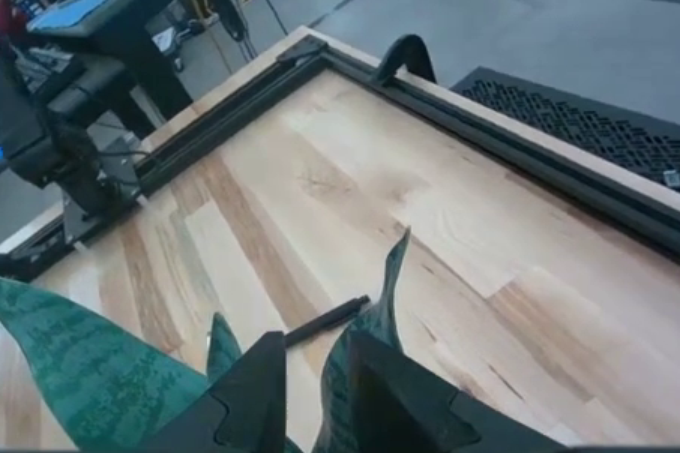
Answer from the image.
> Which is it for the black frame rail located at <676, 233> to reach the leaf located at <114, 387>: farther from the camera, or closer to it?
closer
> up or down in the image to move the gripper toward the leaf located at <114, 387>?
down
> Is the black frame rail located at <676, 233> located left or right of the gripper in the camera view?
right
> Identify the direction, left or right, in which the leaf located at <114, 387> must move to be horizontally centred in the picture.
right
> Quick one: in the image, is the leaf located at <114, 387> down or up from the black frame rail located at <676, 233>?
down
